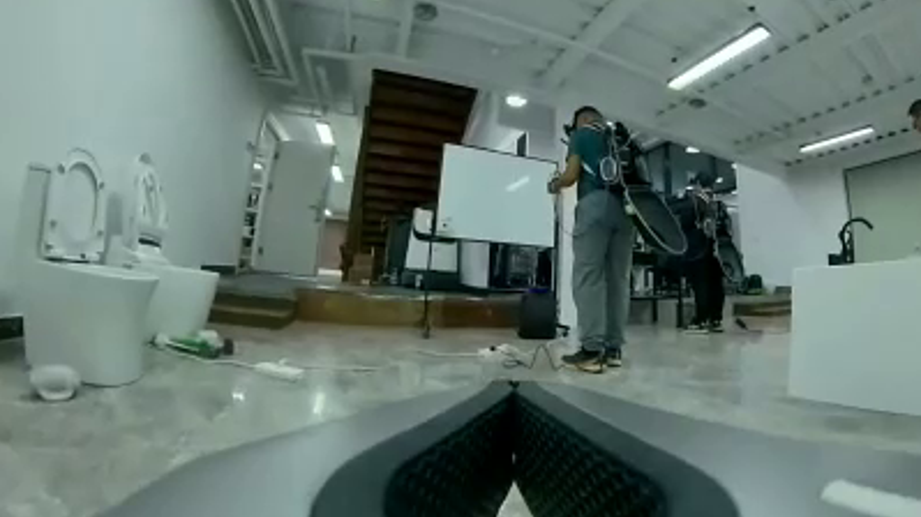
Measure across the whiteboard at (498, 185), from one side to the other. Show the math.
Physical span: about 82.0 cm
Edge pixels: (493, 240), (502, 152)
Span in pixels = sqrt((502 - 493)^2 + (240 - 152)^2) = 88 px
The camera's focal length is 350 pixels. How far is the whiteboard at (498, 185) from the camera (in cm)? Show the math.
Depth = focal length * physical span / span in pixels = 350 * 82.0 / 88 = 326.1 cm
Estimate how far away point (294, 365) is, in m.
1.416
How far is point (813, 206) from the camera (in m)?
4.977
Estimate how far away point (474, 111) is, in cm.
425.0
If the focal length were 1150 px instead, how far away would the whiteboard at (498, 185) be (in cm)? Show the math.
Depth = focal length * physical span / span in pixels = 1150 * 82.0 / 88 = 1071.6 cm
